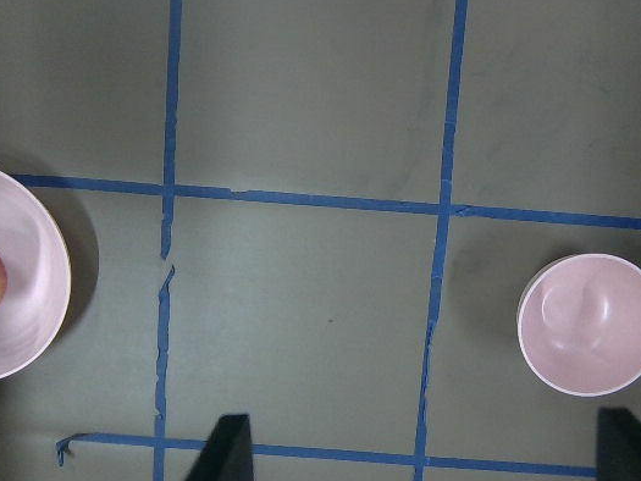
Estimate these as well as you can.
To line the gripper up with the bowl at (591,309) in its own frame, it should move 17.7 centimeters to the right and 5.9 centimeters down.
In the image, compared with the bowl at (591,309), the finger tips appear lower.
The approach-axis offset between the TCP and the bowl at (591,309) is 34.7 centimeters.
